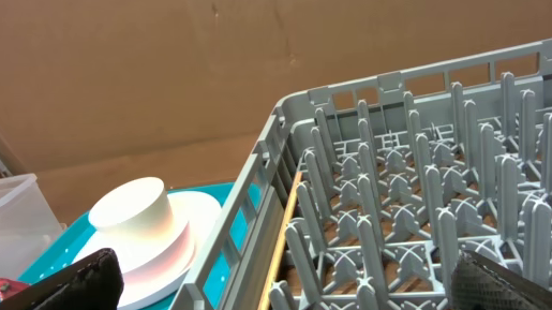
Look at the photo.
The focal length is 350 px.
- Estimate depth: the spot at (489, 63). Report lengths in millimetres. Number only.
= 401
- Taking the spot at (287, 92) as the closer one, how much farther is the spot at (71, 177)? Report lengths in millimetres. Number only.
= 152
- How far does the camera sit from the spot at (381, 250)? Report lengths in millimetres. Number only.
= 306
